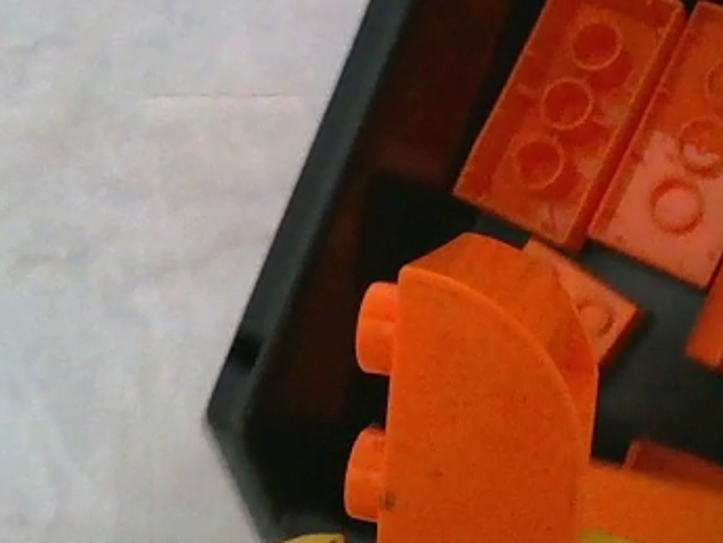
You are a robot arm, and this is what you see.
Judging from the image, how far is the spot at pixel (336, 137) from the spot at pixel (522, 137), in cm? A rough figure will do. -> 6 cm
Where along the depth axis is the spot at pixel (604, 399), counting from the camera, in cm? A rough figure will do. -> 21 cm
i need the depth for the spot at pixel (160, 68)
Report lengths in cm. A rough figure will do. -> 29 cm
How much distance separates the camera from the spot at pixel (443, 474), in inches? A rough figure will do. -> 3 in
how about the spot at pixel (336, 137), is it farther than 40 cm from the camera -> No
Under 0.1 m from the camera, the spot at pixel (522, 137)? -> No
